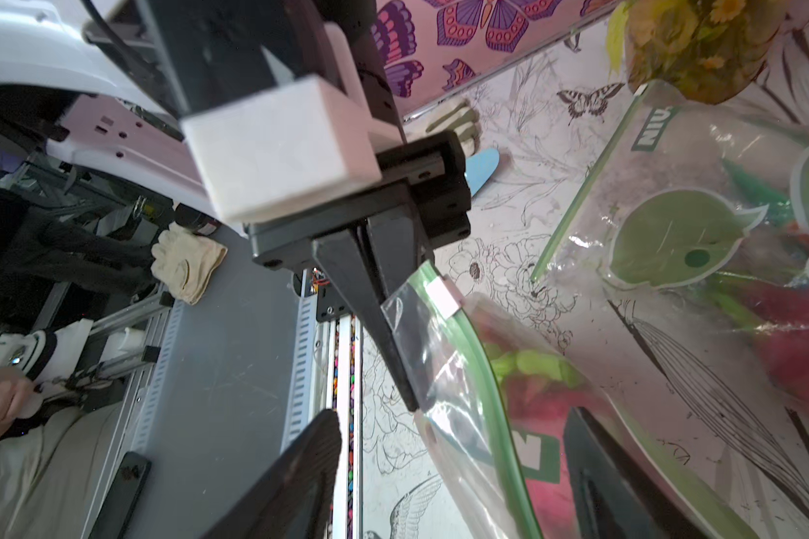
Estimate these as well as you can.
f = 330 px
Q: By how much, and which way, is the bag at (763, 218) off to the side of the gripper?
A. 24 cm left B. 24 cm right
A: B. 24 cm right
Q: Ignoring left-right and up-down, how far ahead of the fingers along the gripper's axis is the bag at (763, 218)?
A. 11 cm B. 42 cm C. 27 cm D. 17 cm
A: D. 17 cm
